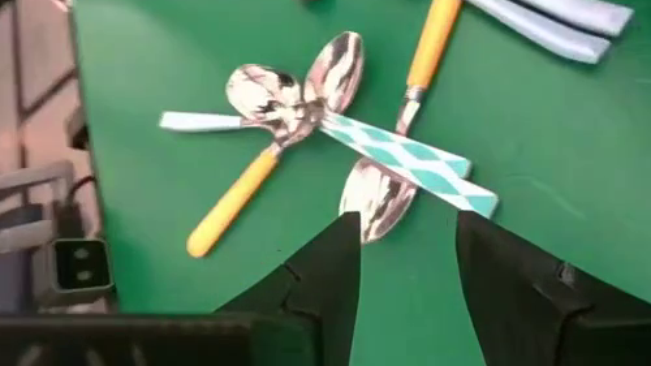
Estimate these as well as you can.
The teal-and-white diamond handle at (412, 159), compared to the orange handle at (203, 237), appears on the right side in the image.
Vertical direction in the photo, the orange handle at (203, 237) to the teal-and-white diamond handle at (412, 159): up.
